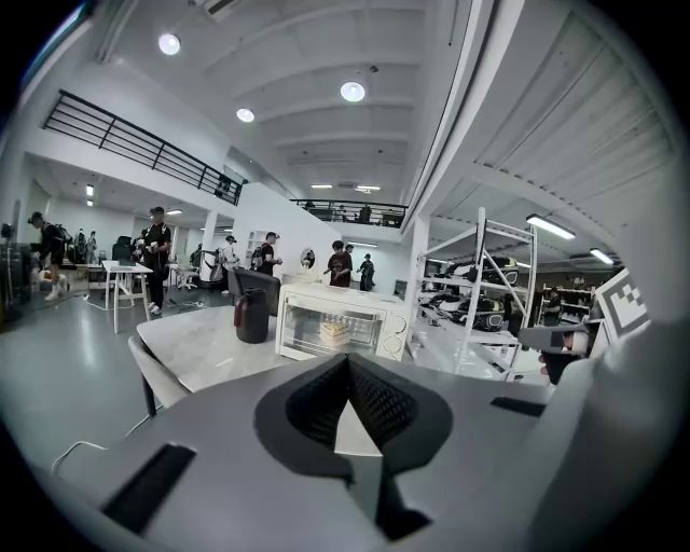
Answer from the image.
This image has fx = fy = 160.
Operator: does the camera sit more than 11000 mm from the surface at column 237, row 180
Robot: no
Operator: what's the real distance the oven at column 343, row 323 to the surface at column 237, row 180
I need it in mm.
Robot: approximately 6726 mm
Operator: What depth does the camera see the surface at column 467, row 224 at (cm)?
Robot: approximately 312.8 cm
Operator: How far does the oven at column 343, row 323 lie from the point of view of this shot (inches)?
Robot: approximately 22.0 in
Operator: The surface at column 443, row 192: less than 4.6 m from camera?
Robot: yes
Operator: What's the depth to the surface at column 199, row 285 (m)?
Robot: approximately 3.427 m
